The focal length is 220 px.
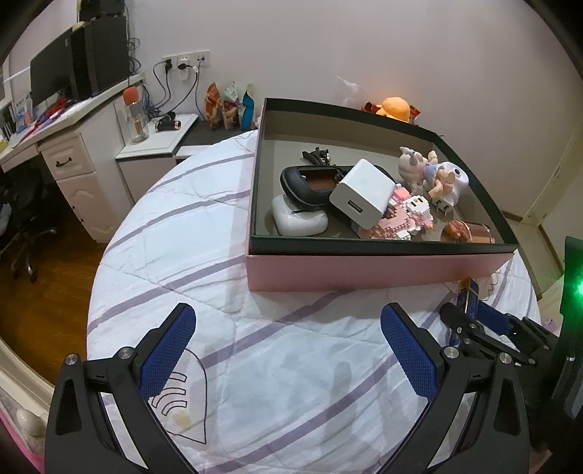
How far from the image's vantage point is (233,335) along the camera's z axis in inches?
5.22

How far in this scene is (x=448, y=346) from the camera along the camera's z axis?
0.065 m

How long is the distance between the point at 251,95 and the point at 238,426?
109.3cm

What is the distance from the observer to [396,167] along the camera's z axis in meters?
0.283

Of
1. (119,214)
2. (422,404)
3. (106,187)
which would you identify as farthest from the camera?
(119,214)

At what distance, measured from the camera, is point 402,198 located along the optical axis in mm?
201

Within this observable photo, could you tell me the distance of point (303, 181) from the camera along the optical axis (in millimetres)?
171

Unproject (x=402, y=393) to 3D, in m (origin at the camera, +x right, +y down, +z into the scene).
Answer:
(0.082, 0.107, 0.114)

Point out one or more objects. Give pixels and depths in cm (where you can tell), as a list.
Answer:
- low cabinet (153, 146): 75.7 cm
- pink box (364, 272): 14.2 cm
- monitor (51, 68)
- white charger (364, 197): 14.9 cm

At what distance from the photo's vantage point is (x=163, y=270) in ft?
0.501

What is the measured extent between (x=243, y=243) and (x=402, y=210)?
14.1cm

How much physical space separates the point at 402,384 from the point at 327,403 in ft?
0.187

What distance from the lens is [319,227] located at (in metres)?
0.176

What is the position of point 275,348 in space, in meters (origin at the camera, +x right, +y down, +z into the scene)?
(-0.007, 0.069, 0.131)

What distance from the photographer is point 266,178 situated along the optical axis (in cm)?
22.9

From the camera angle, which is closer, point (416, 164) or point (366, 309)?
point (366, 309)

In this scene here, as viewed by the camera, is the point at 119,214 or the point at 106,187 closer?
the point at 106,187

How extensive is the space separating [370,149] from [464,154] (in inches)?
58.09
